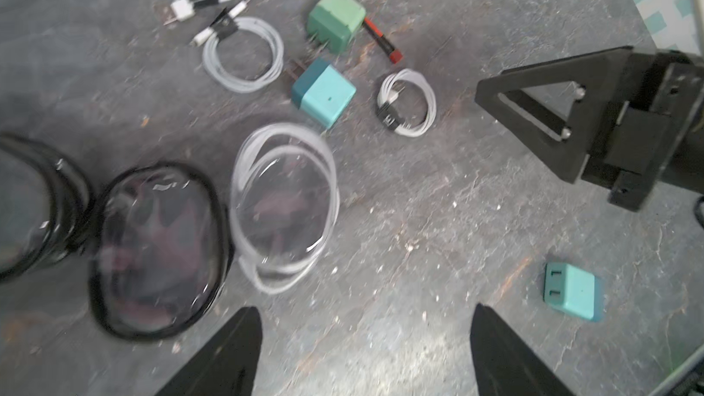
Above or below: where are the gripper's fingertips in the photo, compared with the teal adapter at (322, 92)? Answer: The gripper's fingertips appear below the teal adapter at (322, 92) in the photo.
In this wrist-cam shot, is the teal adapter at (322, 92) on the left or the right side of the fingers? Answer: It's left for the teal adapter at (322, 92).
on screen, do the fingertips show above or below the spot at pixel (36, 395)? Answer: In the image, the fingertips are above the spot at pixel (36, 395).
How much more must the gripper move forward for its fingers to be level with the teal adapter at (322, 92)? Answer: Something like 18.6 cm.
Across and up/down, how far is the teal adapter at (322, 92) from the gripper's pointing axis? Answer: It's 3.4 cm left and 2.5 cm up.
